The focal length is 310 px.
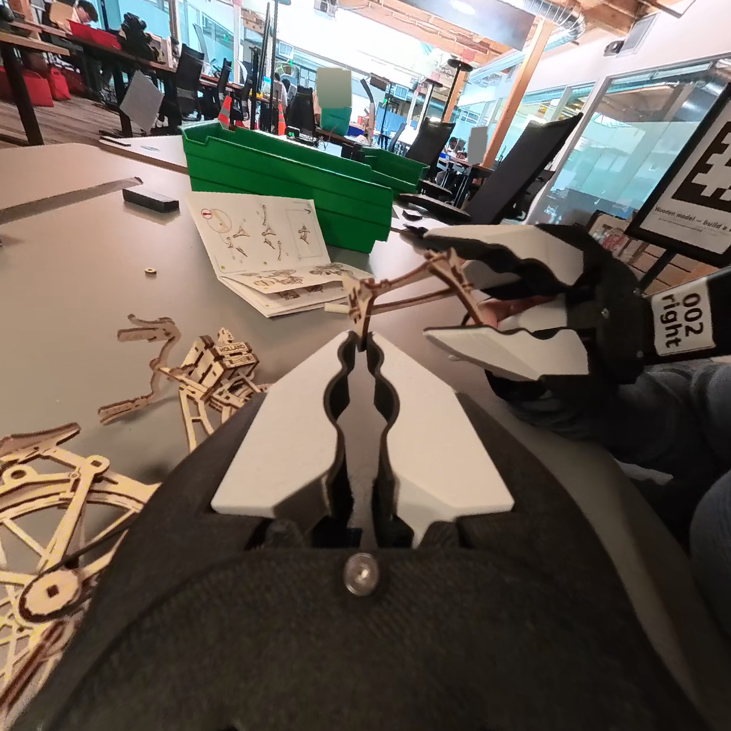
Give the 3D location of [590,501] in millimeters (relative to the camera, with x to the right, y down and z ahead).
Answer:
(163, 98, 222)

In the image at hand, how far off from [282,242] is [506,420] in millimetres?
323

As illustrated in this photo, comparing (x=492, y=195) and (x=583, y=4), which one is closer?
(x=492, y=195)

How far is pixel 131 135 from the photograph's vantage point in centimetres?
341.7

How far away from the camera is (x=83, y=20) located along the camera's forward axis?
4128 mm

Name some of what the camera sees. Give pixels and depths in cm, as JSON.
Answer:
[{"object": "grey table", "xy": [79, 276], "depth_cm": 26.4}, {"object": "small wooden box assembly", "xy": [221, 359], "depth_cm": 17.8}, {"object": "framed sign", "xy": [692, 178], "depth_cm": 71.0}, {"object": "open instruction booklet", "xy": [269, 253], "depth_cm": 36.6}, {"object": "black block", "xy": [150, 194], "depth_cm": 41.8}]

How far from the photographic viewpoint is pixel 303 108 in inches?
144.52

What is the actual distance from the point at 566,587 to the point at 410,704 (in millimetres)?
32

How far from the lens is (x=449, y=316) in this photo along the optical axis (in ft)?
1.335

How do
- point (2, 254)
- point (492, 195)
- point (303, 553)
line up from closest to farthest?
1. point (303, 553)
2. point (2, 254)
3. point (492, 195)

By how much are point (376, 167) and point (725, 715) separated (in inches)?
55.85

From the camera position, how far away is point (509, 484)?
69 millimetres

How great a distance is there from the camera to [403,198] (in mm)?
967

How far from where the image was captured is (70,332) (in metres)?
0.214

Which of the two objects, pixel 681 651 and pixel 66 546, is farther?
pixel 681 651

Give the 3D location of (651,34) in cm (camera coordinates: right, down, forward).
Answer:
(366.3, -424.3, 392.7)

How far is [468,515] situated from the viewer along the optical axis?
0.063m

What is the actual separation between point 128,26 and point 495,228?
489.4cm
